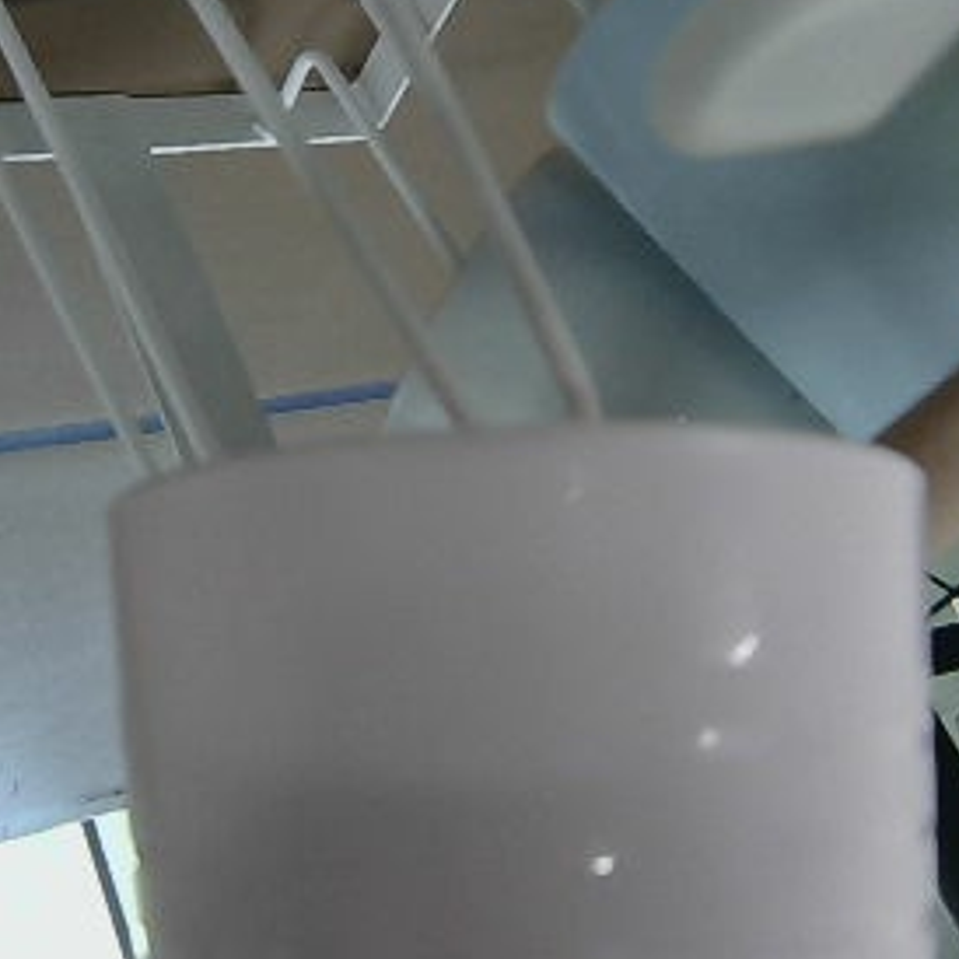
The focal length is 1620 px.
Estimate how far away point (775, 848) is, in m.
0.103
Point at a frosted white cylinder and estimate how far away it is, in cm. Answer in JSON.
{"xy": [523, 729], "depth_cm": 9.9}
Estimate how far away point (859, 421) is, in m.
0.217
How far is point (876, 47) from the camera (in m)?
0.104
